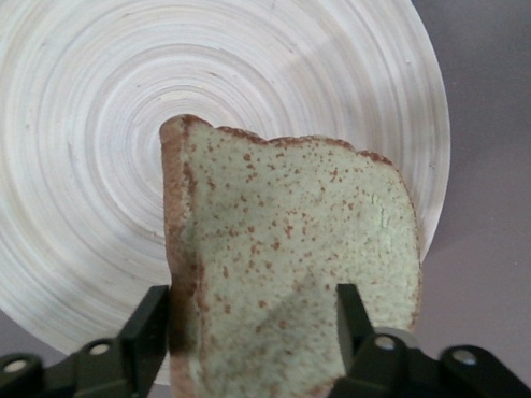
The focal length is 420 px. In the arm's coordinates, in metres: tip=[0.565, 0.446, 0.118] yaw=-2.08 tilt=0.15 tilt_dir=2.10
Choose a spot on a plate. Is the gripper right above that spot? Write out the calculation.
Plate: at (100, 14)
Spot straight below the gripper: (253, 301)
Error right in the image ≈ -0.089 m
Error up in the image ≈ 0.116 m
Image right, in the arm's axes = (cos(yaw), sin(yaw)) = (cos(-2.08), sin(-2.08)) = (-0.487, -0.873)
Image up, in the arm's axes = (-sin(yaw), cos(yaw)) = (0.873, -0.487)
Move = error right · image right + error up · image up = -0.089 · (-0.487, -0.873) + 0.116 · (0.873, -0.487) = (0.145, 0.021) m
Target = tip + move = (0.565, 0.446) + (0.145, 0.021) = (0.710, 0.467) m
Distance to move = √(0.145² + 0.021²) = 0.147 m
Lined up (within 0.02 m)? 0.147 ≥ 0.02, so no
